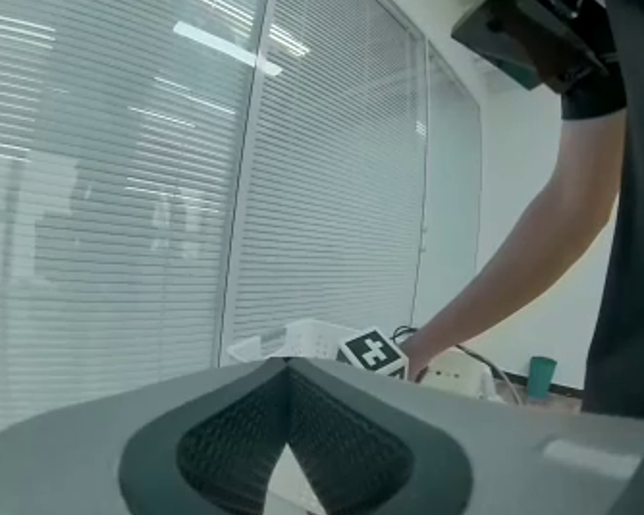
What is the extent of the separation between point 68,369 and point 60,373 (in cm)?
2.1

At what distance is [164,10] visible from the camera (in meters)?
0.543

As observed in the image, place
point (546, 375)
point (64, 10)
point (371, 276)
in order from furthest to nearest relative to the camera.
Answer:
point (546, 375), point (371, 276), point (64, 10)

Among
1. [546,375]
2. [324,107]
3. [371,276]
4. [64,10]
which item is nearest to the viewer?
[64,10]

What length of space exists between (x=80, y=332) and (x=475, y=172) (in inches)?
98.32

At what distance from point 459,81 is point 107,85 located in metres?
2.229

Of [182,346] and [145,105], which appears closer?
[145,105]

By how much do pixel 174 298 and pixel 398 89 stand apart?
134.1cm

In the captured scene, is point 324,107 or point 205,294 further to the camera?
point 324,107

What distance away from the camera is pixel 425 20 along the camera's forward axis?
144.8 cm

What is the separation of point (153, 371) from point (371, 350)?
2.083 ft

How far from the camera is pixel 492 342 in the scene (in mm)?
2578

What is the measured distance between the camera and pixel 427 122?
148.4 cm

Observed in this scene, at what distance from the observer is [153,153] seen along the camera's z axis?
613 millimetres

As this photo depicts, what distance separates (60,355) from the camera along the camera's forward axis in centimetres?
51.6

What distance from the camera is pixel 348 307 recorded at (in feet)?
3.832

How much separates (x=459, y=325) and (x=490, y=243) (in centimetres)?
230.1

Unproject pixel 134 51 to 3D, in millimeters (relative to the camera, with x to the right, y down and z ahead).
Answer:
(-462, -503, 521)

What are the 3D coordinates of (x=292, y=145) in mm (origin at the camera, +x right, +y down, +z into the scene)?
(-95, -364, 892)

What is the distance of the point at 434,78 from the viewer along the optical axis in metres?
1.543

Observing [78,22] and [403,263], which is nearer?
[78,22]

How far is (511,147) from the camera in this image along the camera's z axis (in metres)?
2.185

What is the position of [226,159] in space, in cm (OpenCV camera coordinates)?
(-26.7, -27.4, 75.2)
